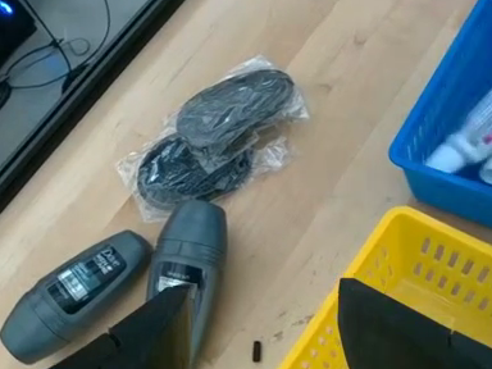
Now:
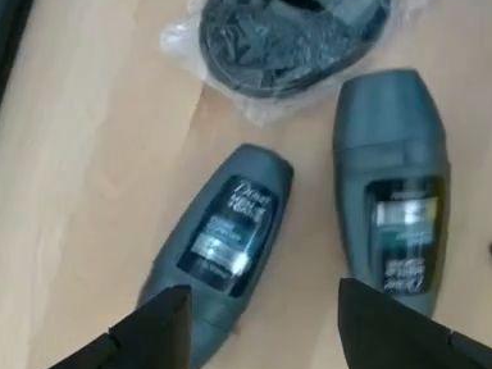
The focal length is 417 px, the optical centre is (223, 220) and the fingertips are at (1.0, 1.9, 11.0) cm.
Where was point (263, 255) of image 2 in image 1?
[101, 294]
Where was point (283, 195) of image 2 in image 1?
[133, 265]
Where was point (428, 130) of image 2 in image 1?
[216, 242]
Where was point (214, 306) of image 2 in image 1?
[57, 318]
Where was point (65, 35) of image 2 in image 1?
[77, 150]
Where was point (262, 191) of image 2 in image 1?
[116, 257]
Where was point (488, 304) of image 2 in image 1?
out of view
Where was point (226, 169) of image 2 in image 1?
[108, 241]
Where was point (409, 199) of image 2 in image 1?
[175, 278]
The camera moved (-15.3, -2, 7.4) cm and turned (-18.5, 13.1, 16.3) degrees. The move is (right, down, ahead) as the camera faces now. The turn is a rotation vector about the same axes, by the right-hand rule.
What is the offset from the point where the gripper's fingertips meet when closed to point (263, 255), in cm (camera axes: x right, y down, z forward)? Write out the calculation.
Match in image 1: (101, 294)
Lens distortion: small
With the camera's turn undone = (101, 294) rotated by (18.5, -13.1, -16.3) degrees = (1, 208)
Disparity in x = 1 - 263 = -262 px
Pixels from centre = 1 - 223 = -222 px
Depth = (focal length * move right - pixels from centre * move ahead) / disparity = (417 * (-15.3) - (-222) * 7.4) / (-262) = (-6380.1 - (-1642.8)) / (-262) = -4737.3 / (-262) = 18.1 cm
Right of the camera = (x - centre x) * depth / focal length = (263 - 223) * 18.1 / 417 = 1.7 cm
Down from the camera = (y - centre y) * depth / focal length = (255 - 220) * 18.1 / 417 = 1.5 cm
Offset = (right, down, depth) - fingertips = (1.7, 1.5, 18.1) - (1.0, 1.9, 11.0) = (0.7, -0.4, 7.1) cm
Between the fingers? no
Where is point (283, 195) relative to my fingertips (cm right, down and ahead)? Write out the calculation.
Match in image 1: (133, 265)
Lens distortion: small
With the camera's turn undone = (133, 265) rotated by (18.5, -13.1, -16.3) degrees = (24, 169)
Disparity in x = 24 - 283 = -259 px
Pixels from centre = 24 - 223 = -199 px
Depth = (focal length * move right - pixels from centre * move ahead) / disparity = (417 * (-15.3) - (-199) * 7.4) / (-259) = (-6380.1 - (-1472.6)) / (-259) = -4907.5 / (-259) = 18.9 cm
Right of the camera = (x - centre x) * depth / focal length = (283 - 223) * 18.9 / 417 = 2.7 cm
Down from the camera = (y - centre y) * depth / focal length = (195 - 220) * 18.9 / 417 = -1.1 cm
Offset = (right, down, depth) - fingertips = (2.7, -1.1, 18.9) - (1.0, 1.9, 11.0) = (1.7, -3.0, 7.9) cm
Between the fingers? no
